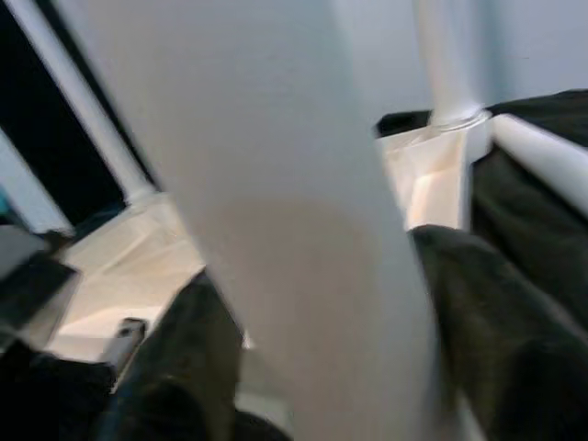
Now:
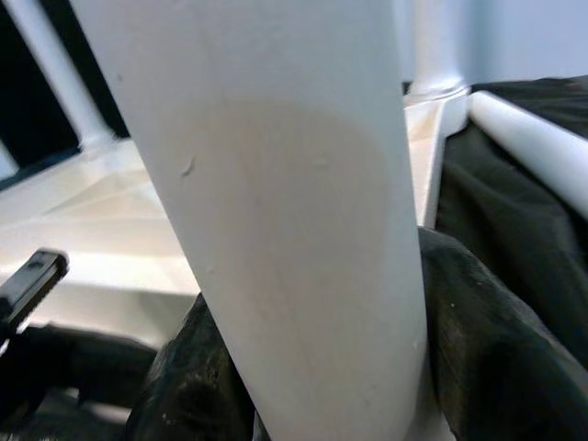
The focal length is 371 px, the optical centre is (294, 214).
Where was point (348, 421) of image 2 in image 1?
out of view
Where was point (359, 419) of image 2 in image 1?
out of view
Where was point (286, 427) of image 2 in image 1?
out of view
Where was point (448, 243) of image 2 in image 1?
on the gripper
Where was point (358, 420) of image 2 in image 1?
out of view
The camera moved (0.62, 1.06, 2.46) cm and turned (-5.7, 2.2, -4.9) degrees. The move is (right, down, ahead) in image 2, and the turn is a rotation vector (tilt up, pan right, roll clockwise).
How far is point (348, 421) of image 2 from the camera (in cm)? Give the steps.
Match in image 1: out of view, so can't triangulate
Depth ≈ 6.0 cm
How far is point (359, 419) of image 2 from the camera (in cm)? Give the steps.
Match in image 1: out of view, so can't triangulate
Depth ≈ 6.0 cm
